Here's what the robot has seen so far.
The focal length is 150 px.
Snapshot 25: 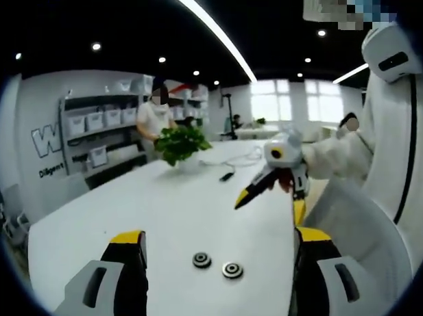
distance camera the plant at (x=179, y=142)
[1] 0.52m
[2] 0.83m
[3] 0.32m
2
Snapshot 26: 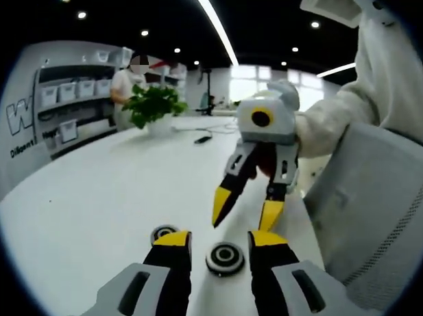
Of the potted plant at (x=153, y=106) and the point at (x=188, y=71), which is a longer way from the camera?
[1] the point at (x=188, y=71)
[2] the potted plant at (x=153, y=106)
1
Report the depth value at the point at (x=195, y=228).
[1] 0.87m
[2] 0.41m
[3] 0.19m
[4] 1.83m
3
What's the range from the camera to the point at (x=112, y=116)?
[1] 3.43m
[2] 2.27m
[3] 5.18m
2
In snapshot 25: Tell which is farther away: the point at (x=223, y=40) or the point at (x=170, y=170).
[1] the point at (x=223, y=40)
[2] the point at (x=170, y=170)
1
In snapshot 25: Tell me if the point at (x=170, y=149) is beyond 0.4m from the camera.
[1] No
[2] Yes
2
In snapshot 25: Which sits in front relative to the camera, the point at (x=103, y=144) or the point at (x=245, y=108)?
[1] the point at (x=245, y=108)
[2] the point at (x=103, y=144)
2
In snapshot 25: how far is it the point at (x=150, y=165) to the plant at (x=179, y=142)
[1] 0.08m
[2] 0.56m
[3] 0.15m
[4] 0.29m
2
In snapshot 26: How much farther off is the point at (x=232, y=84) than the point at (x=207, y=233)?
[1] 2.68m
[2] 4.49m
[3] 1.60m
2
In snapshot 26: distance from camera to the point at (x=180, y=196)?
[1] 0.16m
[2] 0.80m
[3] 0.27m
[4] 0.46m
3
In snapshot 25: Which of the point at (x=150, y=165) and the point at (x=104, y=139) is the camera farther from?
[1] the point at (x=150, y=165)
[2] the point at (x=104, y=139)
2
